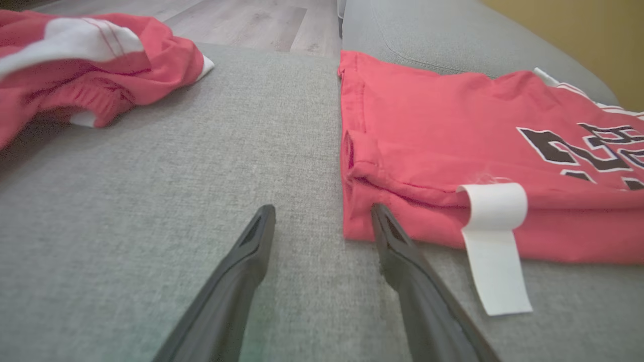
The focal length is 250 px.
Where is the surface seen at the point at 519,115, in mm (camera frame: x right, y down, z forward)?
(172, -67, 208)

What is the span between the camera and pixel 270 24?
4.859 feet

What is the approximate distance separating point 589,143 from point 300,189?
0.238 m

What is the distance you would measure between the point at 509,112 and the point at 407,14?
502 mm

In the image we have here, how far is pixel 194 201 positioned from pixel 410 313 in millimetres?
99

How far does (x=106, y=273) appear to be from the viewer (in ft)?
0.290

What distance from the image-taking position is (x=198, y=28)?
1.294 meters

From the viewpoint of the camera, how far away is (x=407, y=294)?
75mm

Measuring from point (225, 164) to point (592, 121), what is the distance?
32.2 cm

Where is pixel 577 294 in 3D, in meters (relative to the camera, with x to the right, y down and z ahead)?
(0.115, 0.046, 0.104)

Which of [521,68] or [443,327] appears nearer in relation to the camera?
[443,327]

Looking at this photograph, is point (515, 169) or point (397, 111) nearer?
point (515, 169)

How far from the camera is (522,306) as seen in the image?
0.320ft

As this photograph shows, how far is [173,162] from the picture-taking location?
4.98 inches

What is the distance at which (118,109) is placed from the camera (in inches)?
5.62

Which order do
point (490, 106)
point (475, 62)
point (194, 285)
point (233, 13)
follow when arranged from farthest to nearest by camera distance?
point (233, 13) → point (475, 62) → point (490, 106) → point (194, 285)

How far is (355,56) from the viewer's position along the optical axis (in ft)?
0.816

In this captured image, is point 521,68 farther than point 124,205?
Yes

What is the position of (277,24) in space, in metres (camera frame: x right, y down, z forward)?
(-0.274, -1.048, 1.504)

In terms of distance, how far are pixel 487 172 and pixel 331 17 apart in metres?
2.093

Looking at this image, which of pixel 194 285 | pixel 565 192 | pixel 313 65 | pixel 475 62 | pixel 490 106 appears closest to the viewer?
pixel 194 285

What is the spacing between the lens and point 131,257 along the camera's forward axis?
9.3 centimetres

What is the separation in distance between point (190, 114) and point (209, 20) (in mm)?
1677
